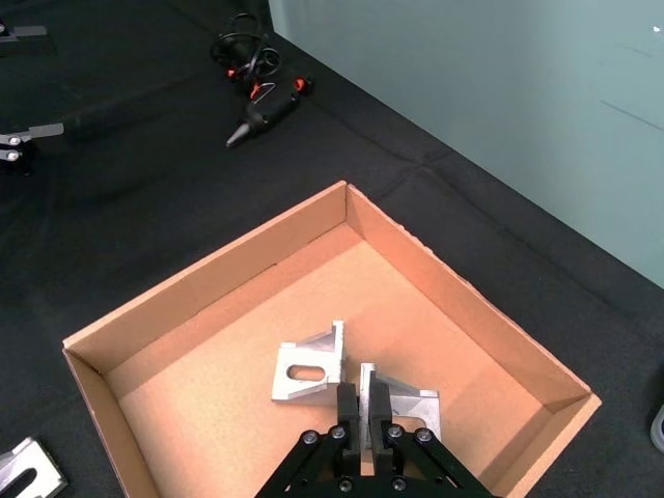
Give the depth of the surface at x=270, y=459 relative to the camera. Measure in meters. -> Roughly 0.220 m
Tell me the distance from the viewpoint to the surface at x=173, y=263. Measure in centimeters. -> Roughly 29.8 cm
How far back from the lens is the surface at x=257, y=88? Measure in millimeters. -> Roughly 392 mm
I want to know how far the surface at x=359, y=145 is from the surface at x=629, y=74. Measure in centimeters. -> Roughly 34.1 cm
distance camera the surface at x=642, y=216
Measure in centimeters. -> Roughly 52.8 cm
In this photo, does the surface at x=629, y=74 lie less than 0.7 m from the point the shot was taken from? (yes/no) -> Yes
